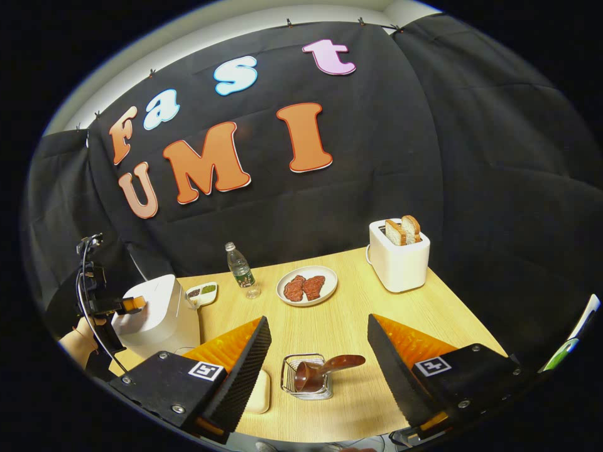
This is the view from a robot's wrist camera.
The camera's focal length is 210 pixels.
**Question:** Tell which is farther away: the spot at pixel [178, 112] or the light wooden table at pixel [350, 314].
**Answer:** Between the spot at pixel [178, 112] and the light wooden table at pixel [350, 314], the one lying at greater depth is the spot at pixel [178, 112].

**Question:** Could you estimate how far the spot at pixel [238, 275] is from the camera?
**Answer:** Measured from the camera, the spot at pixel [238, 275] is 61.5 centimeters away.

**Question:** what depth is the spot at pixel [199, 115] at
**Answer:** From the lens, the spot at pixel [199, 115] is about 62.8 centimeters away.

**Question:** Let me know the depth of the spot at pixel [323, 78].
**Answer:** Relative to the camera, the spot at pixel [323, 78] sits at a depth of 56.6 centimeters.

**Question:** Find the depth of the spot at pixel [276, 307].
**Answer:** The spot at pixel [276, 307] sits 57.0 centimeters from the camera.

**Question:** Which one is farther, camera-wise: the spot at pixel [425, 140] or the spot at pixel [384, 304]?
**Answer:** Of the spot at pixel [425, 140] and the spot at pixel [384, 304], the one farther from the camera is the spot at pixel [425, 140].

